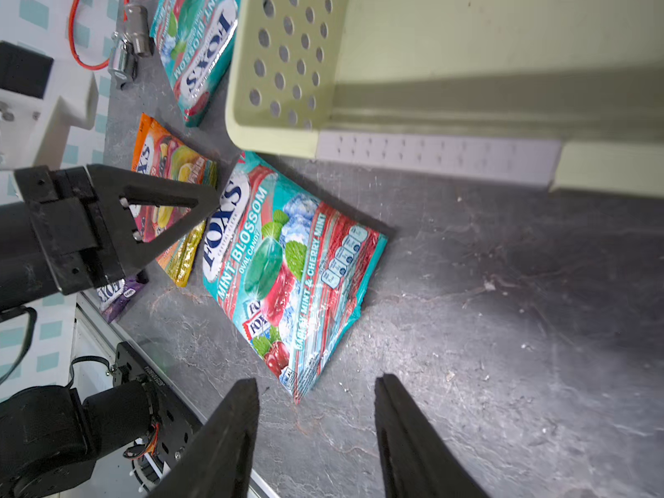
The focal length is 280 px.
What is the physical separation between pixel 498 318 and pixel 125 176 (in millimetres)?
238

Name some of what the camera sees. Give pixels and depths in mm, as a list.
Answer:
- pale green basket (281,65): 163 mm
- teal mint candy bag (290,267): 199 mm

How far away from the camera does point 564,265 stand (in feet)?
0.469

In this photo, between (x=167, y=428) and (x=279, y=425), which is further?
(x=167, y=428)

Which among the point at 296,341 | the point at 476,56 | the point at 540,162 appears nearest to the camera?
the point at 540,162

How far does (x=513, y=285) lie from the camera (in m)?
0.154

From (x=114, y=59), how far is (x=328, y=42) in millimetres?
354

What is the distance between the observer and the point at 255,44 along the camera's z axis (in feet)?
0.482

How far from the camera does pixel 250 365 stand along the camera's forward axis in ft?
0.847

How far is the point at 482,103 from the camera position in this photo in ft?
0.521

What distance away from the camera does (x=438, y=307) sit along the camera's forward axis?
174 millimetres

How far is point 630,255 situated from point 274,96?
191 mm

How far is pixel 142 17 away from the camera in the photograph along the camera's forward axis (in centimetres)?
33.6

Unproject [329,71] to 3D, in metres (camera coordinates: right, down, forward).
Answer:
(-0.003, -0.119, 0.198)

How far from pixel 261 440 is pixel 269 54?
0.924 ft

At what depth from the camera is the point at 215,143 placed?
0.284 meters

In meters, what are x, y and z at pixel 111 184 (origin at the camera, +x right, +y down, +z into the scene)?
(-0.139, -0.038, 0.166)

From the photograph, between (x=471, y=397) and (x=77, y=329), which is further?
(x=77, y=329)
